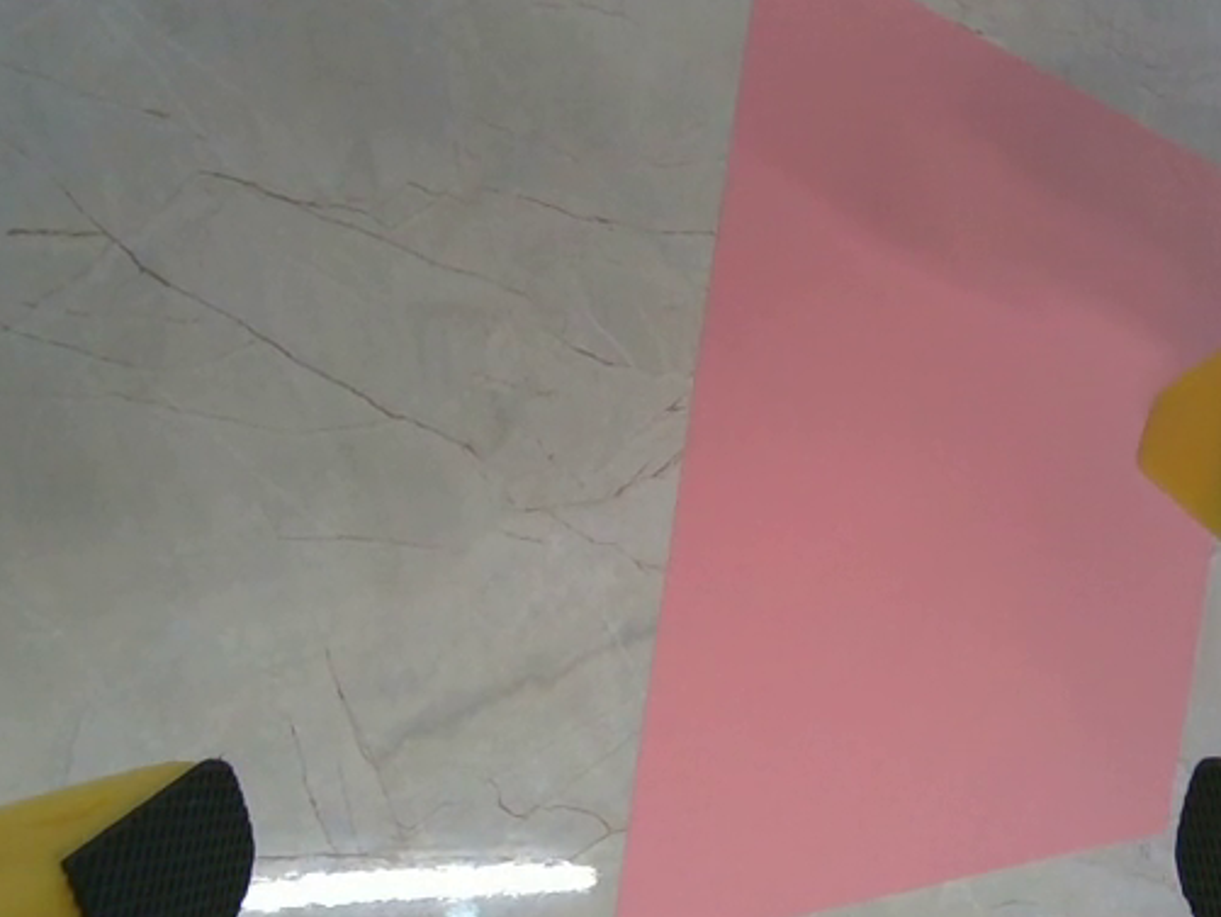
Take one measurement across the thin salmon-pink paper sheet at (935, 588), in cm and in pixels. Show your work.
True size ≈ 19.6 cm
Edge pixels: (888, 893), (1017, 59)
Size in pixels = √((1017 - 888)² + (893 - 59)²) = 844 px
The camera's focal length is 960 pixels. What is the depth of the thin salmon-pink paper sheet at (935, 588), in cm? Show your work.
Distance from the camera = focal length · true size / size in pixels = 960 · 19.6 / 844 = 22.3 cm
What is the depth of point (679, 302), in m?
0.174
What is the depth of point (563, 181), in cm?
15.9
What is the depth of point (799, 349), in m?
0.191
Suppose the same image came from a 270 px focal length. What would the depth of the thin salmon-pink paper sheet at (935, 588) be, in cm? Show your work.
Distance from the camera = focal length · true size / size in pixels = 270 · 19.6 / 844 = 6.3 cm
